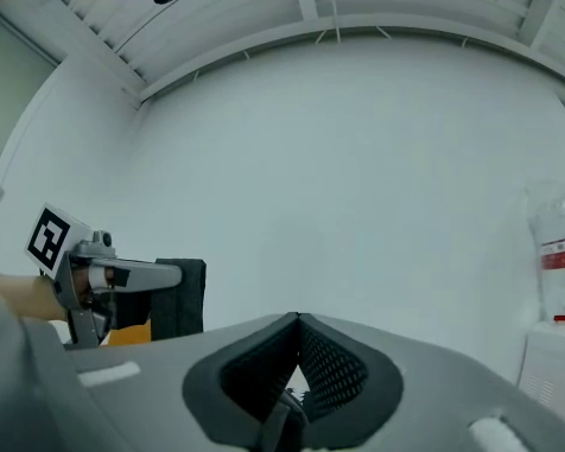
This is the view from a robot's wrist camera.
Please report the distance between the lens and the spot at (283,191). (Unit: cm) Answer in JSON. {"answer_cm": 72.2}
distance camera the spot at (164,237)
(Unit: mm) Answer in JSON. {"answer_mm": 890}
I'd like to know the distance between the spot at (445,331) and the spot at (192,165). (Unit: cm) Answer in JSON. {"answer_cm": 136.5}
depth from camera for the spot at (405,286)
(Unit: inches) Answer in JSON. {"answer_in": 19.1}
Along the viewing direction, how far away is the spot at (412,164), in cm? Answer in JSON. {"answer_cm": 57.2}
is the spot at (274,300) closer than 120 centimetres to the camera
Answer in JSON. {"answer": true}
